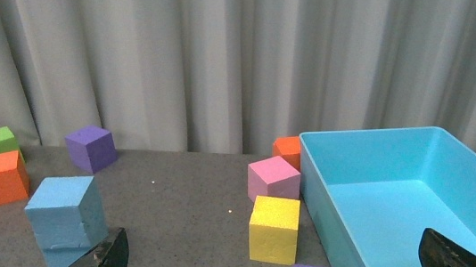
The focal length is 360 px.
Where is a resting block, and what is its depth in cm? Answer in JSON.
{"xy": [91, 149], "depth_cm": 62.5}
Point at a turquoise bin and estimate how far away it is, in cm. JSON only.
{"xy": [376, 187], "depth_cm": 59.3}
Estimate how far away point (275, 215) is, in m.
0.437
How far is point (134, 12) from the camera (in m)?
0.570
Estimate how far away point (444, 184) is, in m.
0.552
